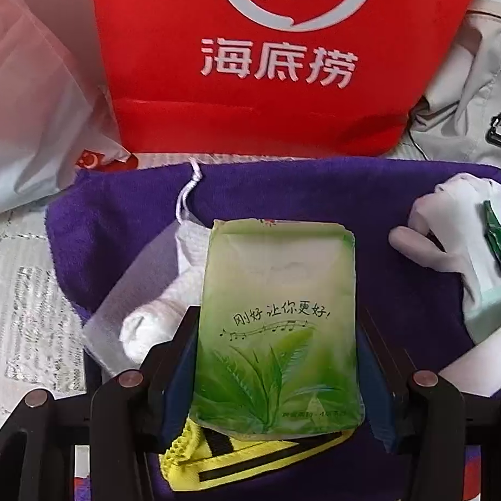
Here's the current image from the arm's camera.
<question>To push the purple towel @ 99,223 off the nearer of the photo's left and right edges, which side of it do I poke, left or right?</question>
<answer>right</answer>
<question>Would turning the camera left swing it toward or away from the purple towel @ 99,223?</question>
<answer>toward</answer>
